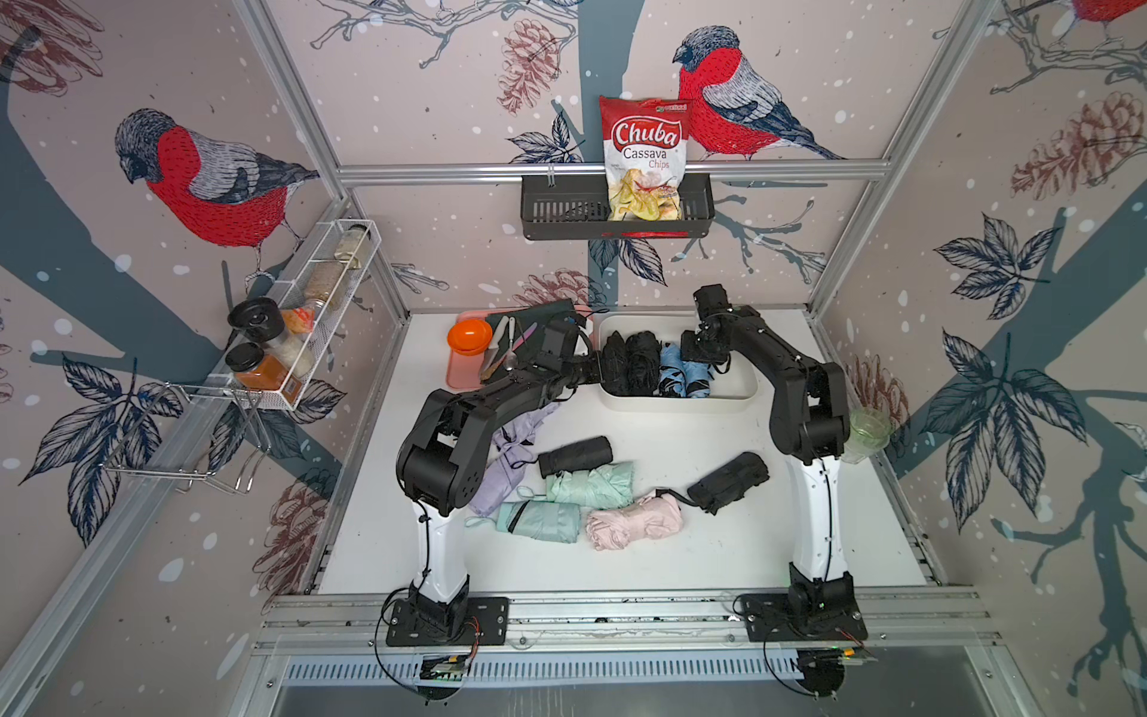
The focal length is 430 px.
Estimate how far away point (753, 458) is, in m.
0.892
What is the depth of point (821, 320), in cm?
126.3
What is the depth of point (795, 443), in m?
0.613
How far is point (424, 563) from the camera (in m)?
0.598
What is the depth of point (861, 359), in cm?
108.1
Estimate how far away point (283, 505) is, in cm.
80.9
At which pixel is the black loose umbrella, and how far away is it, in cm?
(646, 362), 100.1 cm
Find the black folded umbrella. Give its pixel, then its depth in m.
(614, 361), 0.875 m
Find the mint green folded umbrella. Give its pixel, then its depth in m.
(611, 484), 0.852 m
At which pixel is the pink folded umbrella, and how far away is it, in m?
(657, 514), 0.812 m
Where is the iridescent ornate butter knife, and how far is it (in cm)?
(522, 340), 115.1 cm
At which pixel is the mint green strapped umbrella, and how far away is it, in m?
(543, 520), 0.828 m
